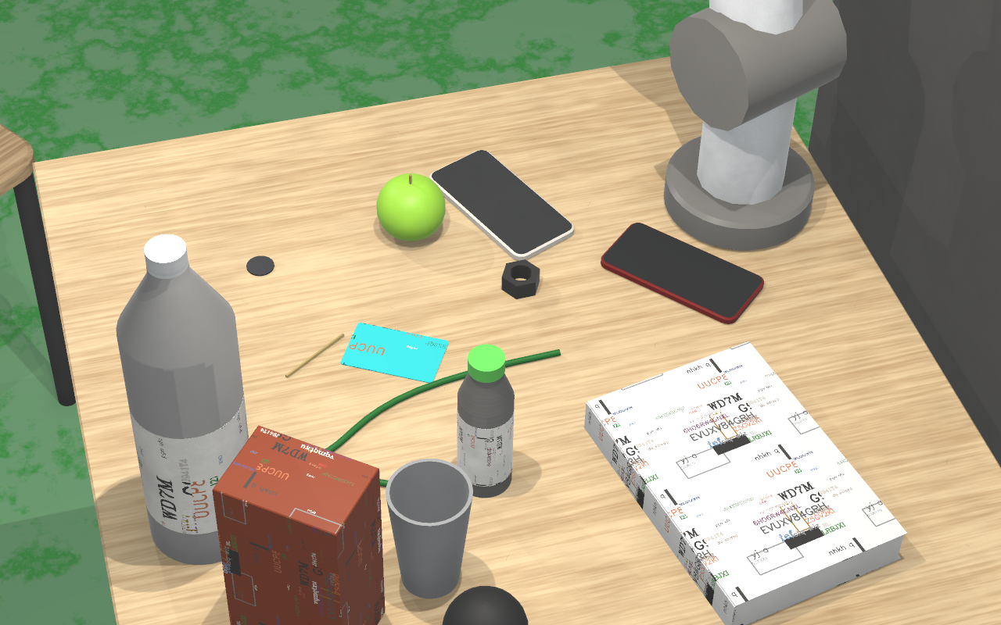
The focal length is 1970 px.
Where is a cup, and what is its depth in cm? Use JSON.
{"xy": [429, 543], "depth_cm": 150.9}
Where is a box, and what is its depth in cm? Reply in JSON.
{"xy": [299, 535], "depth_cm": 141.1}
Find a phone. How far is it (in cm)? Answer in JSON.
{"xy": [502, 205], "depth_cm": 189.2}
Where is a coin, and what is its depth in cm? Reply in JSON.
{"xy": [260, 266], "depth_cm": 183.6}
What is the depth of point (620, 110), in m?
2.01
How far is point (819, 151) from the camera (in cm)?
221.5
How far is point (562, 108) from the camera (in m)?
2.01
